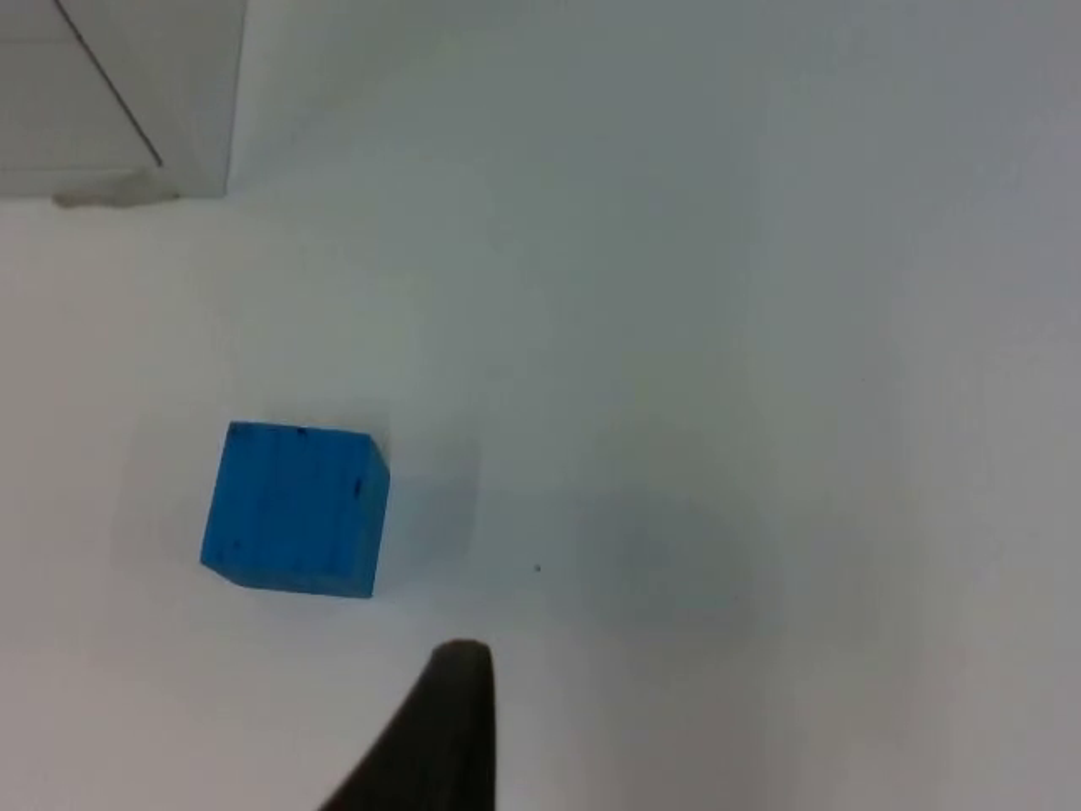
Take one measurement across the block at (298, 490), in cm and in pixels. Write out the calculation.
Physical span: about 6.0 cm
Endpoints: (284, 591), (308, 428)
Apparent span = sqrt((308 - 284)^2 + (591 - 428)^2) = 165 px
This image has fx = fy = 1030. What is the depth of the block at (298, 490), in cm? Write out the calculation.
Depth = focal length * physical span / apparent span = 1030 * 6.0 / 165 = 37.5 cm
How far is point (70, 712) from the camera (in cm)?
37.7
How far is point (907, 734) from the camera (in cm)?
36.5
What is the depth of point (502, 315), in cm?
42.5
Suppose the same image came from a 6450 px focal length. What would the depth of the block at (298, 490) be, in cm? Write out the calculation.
Depth = focal length * physical span / apparent span = 6450 * 6.0 / 165 = 234.5 cm
